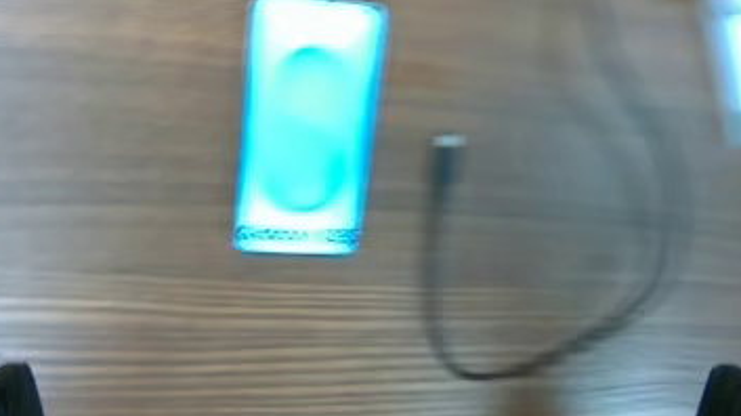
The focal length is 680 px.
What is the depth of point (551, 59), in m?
0.42
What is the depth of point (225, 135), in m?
0.38
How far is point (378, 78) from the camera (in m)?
0.39
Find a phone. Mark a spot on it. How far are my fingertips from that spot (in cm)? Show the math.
Where the fingertips would meet: pixel (370, 400), depth ≈ 9.5 cm
Phone: pixel (318, 34), depth ≈ 36.9 cm
Forward = object depth - fingertip depth = 36.9 - 9.5 = 27.4 cm
Right of the fingertips ≈ -3.1 cm
Down from the fingertips ≈ -10.1 cm
Distance = √(forward² + right² + down²) = √(27.4² + (-3.1)² + (-10.1)²) = 29.4 cm
